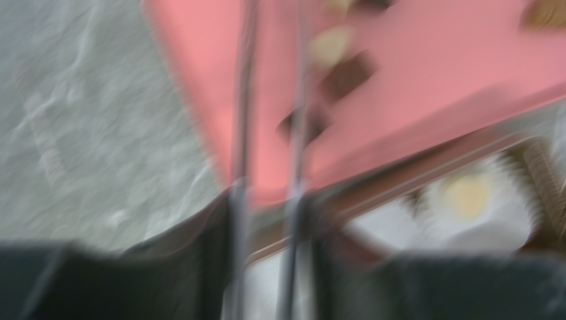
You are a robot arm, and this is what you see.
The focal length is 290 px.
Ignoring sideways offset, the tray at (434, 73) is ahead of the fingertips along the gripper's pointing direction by 4.5 inches.
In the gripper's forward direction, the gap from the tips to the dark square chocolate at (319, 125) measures 3.1 inches.
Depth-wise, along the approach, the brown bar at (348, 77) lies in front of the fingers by 4.2 inches.
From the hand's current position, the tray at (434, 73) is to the right.
